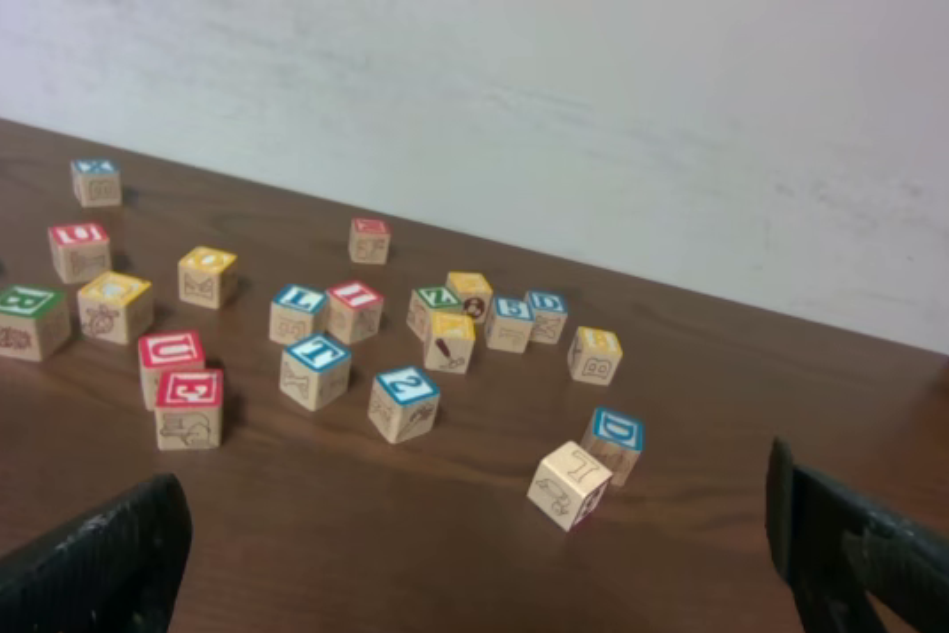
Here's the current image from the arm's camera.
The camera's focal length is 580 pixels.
Q1. Please tell me the depth of the cube near column 405, row 392 as seen from the camera. I need it in m.
A1. 0.333

Q2. Please tell me the depth of the block near column 23, row 316 as seen from the camera. I need it in m.
A2. 0.312

Q3. How broad is the cube near column 405, row 392, in m?
A3. 0.040

